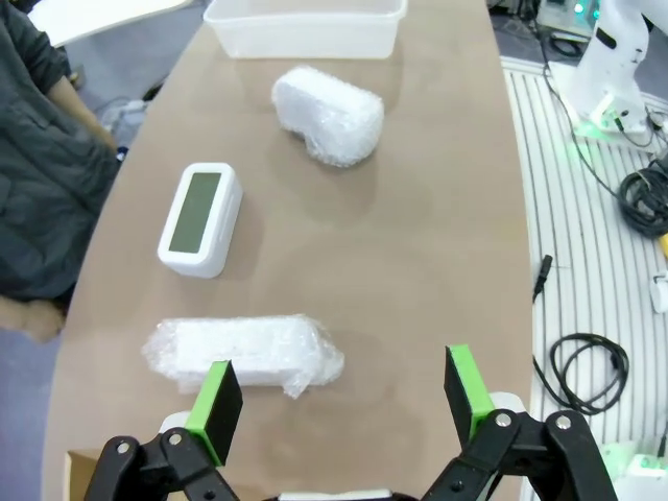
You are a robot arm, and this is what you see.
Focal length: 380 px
(1) Is the spot at pixel (504,290) less than 94 cm out from the lens?
Solution: Yes.
(2) Compute the norm of the vector from the spot at pixel (241,32) to the spot at pixel (197,299). (Unit: centimeters)
Solution: 42.4
(3) Where along the depth axis is the spot at pixel (434,305), counting from the camera, in centimeters?
Solution: 40.9
(4) What's the camera's distance to the spot at pixel (241,32), in centimeters?
Solution: 52.7
(5) Please determine how far apart the spot at pixel (434,305) and the spot at pixel (289,308) are. (Unit: centimeters)
Solution: 16.2
